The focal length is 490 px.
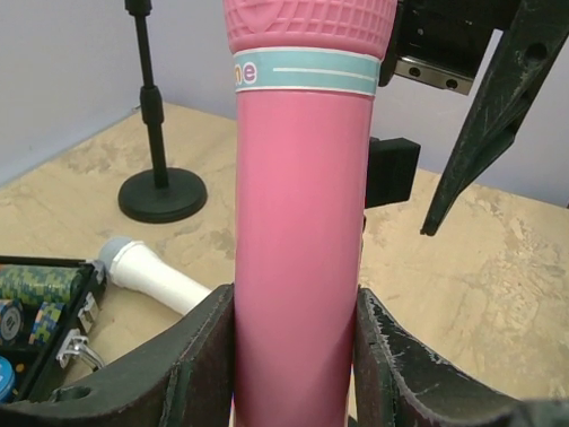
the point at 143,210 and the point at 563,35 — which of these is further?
the point at 143,210

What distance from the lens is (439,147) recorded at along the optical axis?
720mm

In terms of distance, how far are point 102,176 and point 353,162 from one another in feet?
2.042

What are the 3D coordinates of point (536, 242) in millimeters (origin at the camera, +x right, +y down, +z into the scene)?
(319, 36, 589)

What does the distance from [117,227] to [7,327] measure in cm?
18.6

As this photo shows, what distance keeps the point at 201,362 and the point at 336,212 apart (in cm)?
4.5

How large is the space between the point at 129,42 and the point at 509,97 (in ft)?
2.484

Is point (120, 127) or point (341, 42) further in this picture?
point (120, 127)

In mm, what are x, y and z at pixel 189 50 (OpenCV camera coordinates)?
(-159, -274, 832)

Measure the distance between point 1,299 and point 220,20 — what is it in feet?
1.743

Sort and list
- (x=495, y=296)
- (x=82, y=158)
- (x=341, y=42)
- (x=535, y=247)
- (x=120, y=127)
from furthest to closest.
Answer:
(x=120, y=127) > (x=82, y=158) > (x=535, y=247) > (x=495, y=296) > (x=341, y=42)

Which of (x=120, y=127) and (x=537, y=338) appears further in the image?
(x=120, y=127)

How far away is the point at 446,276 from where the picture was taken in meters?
0.535

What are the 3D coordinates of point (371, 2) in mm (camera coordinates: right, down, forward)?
(20, -47, 107)

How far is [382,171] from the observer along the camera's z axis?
199mm

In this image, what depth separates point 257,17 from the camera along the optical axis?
0.108m

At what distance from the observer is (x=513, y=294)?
51.5 centimetres

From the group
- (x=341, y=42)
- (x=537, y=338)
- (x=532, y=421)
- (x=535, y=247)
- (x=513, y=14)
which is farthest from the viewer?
(x=535, y=247)

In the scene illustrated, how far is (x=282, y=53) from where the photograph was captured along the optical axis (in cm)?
10.8

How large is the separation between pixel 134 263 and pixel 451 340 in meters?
0.316

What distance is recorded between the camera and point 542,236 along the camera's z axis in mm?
602

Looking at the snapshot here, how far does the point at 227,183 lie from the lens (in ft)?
2.214

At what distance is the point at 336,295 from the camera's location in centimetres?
11.8
